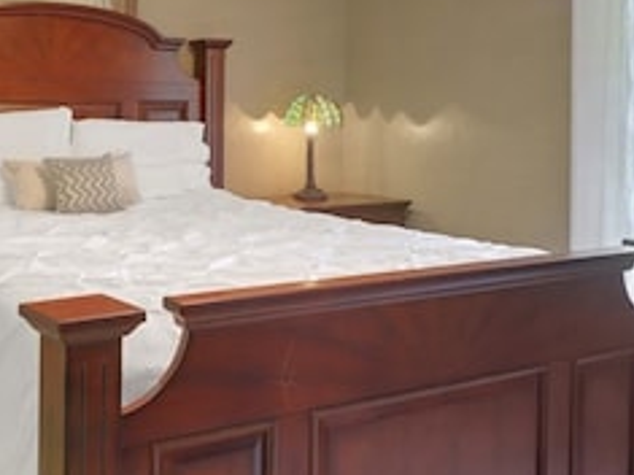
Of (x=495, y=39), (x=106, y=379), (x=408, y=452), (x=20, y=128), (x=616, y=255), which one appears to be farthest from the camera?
(x=495, y=39)

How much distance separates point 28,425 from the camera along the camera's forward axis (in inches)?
62.3

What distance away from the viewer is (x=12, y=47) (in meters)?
3.57

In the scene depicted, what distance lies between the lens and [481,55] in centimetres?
422

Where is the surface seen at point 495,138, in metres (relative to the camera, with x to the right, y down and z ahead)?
(0.81, -0.48, 4.19)

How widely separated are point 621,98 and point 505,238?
0.90 meters

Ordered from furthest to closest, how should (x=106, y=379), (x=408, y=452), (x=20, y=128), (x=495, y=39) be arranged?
(x=495, y=39) > (x=20, y=128) > (x=408, y=452) > (x=106, y=379)

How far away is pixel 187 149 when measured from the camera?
3.97 metres

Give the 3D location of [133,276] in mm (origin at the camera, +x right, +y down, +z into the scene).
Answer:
(-491, 101, 2233)

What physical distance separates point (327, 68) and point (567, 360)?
299 cm

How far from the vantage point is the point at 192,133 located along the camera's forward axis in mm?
4009

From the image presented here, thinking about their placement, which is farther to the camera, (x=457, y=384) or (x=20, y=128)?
(x=20, y=128)

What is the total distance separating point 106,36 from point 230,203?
3.35ft

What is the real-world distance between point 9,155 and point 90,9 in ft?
2.81

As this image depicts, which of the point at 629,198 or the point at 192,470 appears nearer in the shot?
the point at 192,470

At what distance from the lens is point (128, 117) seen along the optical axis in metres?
3.97

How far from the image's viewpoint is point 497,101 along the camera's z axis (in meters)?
4.16

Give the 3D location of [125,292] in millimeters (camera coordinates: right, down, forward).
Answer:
(-470, 132, 2051)

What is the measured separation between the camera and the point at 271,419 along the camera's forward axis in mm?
1703

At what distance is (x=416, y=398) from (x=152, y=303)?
0.62 meters

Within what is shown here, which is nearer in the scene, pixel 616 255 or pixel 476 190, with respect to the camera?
pixel 616 255

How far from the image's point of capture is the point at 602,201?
3.64m

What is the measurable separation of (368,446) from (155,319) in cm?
52
